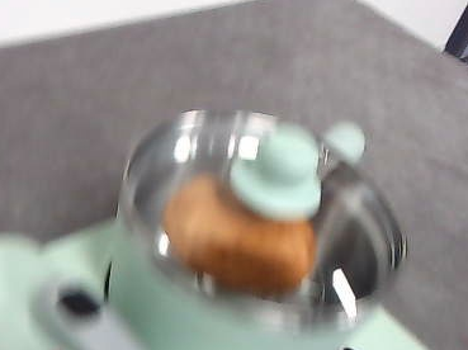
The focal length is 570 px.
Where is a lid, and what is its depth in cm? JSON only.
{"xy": [286, 170], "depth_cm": 28.3}
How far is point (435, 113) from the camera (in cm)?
72.9
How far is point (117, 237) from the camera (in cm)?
29.9
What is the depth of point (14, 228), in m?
0.44
